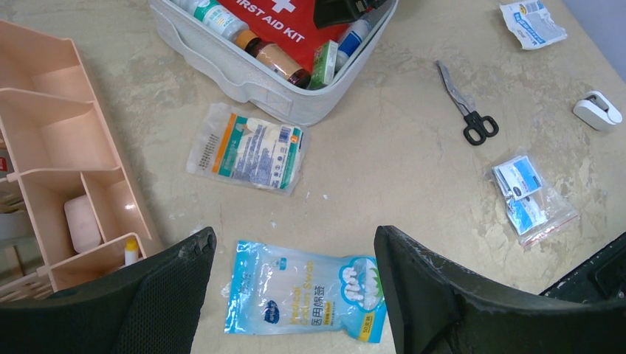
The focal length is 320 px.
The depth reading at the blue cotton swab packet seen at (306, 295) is 33.5 centimetres.
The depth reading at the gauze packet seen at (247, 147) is 37.8 centimetres.
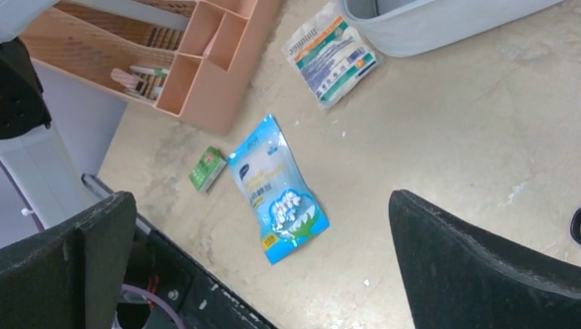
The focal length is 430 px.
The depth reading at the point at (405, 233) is 13.6 centimetres.
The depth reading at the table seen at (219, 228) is 58.1 centimetres.
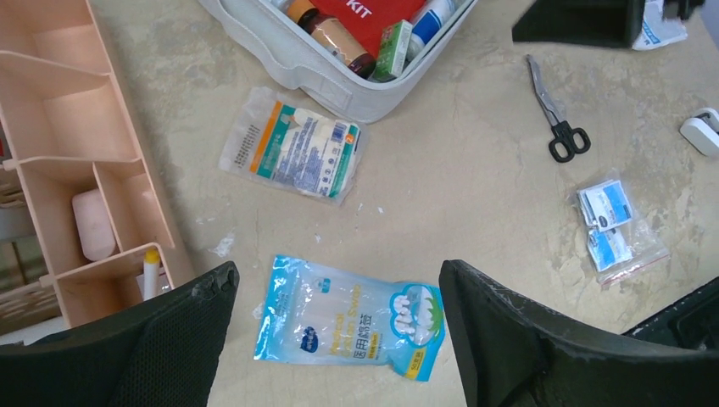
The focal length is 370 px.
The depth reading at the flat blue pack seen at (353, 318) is 33.7 centimetres.
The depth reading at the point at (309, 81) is 34.7 centimetres.
